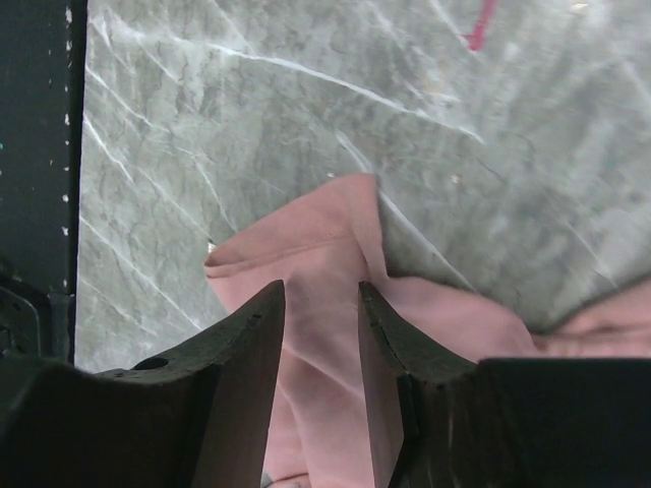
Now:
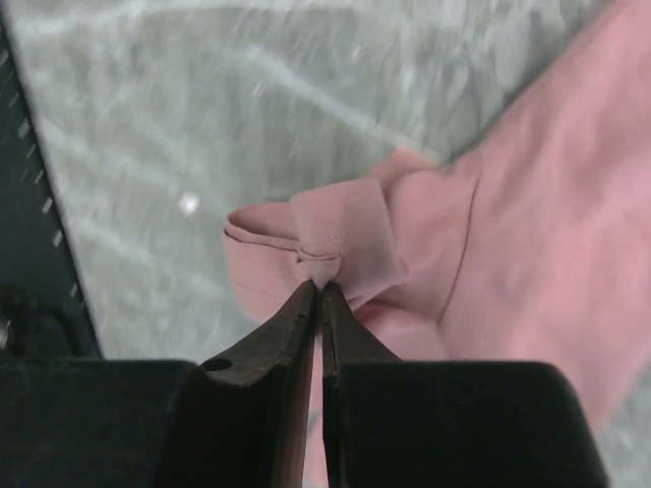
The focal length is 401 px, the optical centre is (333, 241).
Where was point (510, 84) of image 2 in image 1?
[605, 271]
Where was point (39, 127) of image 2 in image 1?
[82, 123]
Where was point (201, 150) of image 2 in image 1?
[246, 210]
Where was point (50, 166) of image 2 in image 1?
[81, 163]
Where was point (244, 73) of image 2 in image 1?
[322, 156]
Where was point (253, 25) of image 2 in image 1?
[351, 114]
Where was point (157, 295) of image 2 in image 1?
[149, 319]
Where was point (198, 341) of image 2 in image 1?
hidden
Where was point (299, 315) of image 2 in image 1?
on the gripper
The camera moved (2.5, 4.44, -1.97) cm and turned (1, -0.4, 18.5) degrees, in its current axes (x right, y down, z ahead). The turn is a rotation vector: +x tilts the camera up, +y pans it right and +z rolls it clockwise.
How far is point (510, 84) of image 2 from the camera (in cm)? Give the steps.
Same point in image 1: (605, 271)
Lens distortion: small
Without the rotation = (605, 271) rotated by (-1, 0.4, -18.5) degrees = (605, 189)
Shift in y = 189 − 84 = 105 px
Pixels from centre = 189 − 241 = -52 px
Depth = (focal length × move down − pixels from centre × move ahead) ÷ shift = (401 × 4.44 − (-52) × (-1.97)) ÷ 105 = (1780.44 − 102.44) ÷ 105 = 1678 ÷ 105 = 16.0 cm
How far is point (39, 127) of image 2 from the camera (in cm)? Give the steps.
Same point in image 1: (82, 123)
Lens distortion: small
Without the rotation = (82, 123) rotated by (-1, 0.4, -18.5) degrees = (64, 215)
Shift in y = 215 − 127 = 88 px
Pixels from centre = 215 − 241 = -26 px
Depth = (focal length × move down − pixels from centre × move ahead) ÷ shift = (401 × 4.44 − (-26) × (-1.97)) ÷ 88 = (1780.44 − 51.22) ÷ 88 = 1729.22 ÷ 88 = 19.7 cm
